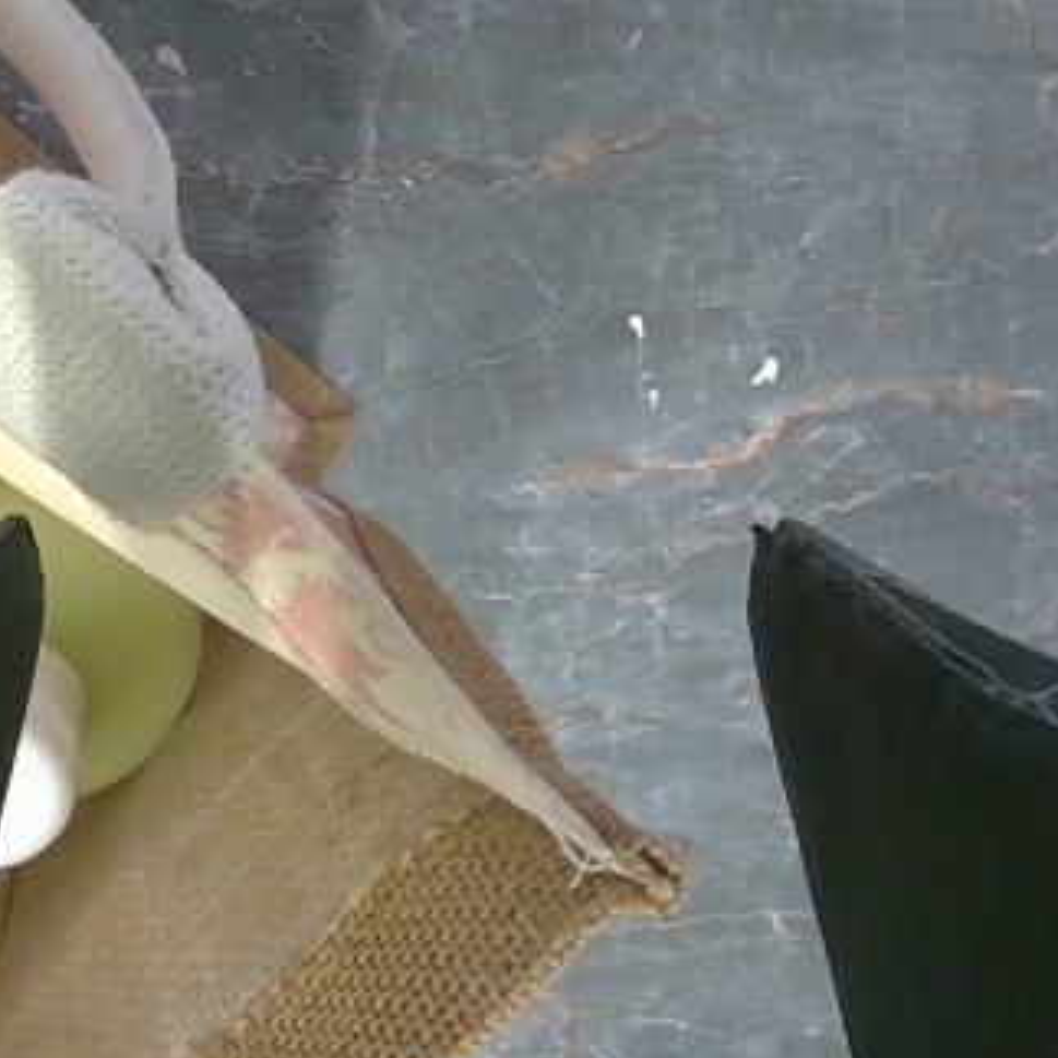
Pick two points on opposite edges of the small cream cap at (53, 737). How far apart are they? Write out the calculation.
Physical size ~ 4.0 cm
Edge pixels: (24, 860), (71, 666)
Size in the image = sqrt((71 - 24)**2 + (860 - 666)**2) = 200 px
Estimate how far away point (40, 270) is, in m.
0.132
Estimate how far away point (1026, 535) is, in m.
0.445
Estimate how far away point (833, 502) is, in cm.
42.9
